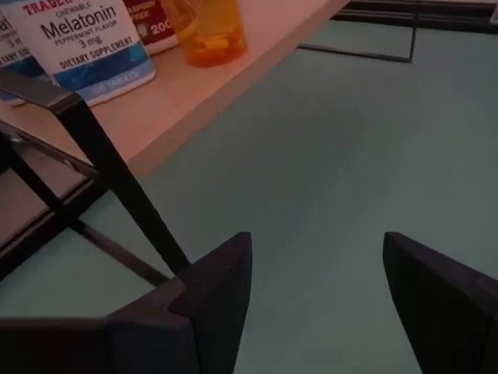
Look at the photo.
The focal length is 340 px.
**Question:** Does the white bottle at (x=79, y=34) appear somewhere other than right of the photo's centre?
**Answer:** yes

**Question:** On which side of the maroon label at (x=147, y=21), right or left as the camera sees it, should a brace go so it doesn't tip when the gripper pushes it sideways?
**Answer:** left

